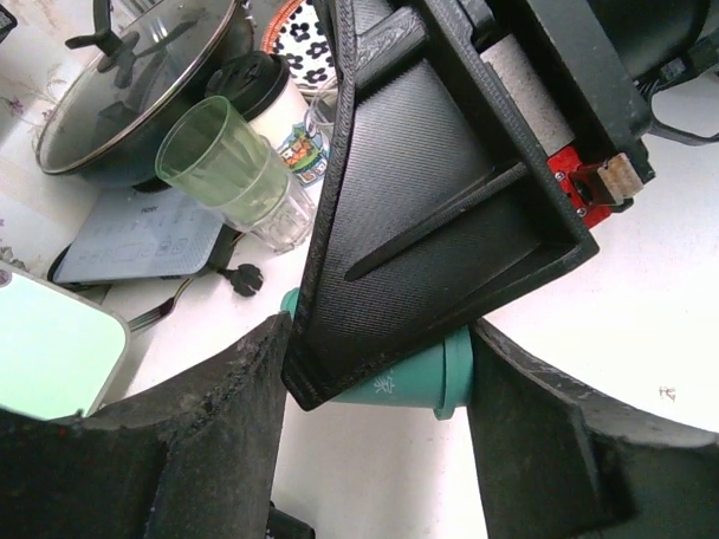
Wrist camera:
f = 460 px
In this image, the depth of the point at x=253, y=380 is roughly ten centimetres.
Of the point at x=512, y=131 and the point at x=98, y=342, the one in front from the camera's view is the point at x=512, y=131.
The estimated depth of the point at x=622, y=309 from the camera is twenty-eight centimetres.
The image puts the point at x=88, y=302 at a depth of forty centimetres.
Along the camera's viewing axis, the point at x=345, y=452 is thirty-one centimetres out.
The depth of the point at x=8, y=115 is fifty-four centimetres.
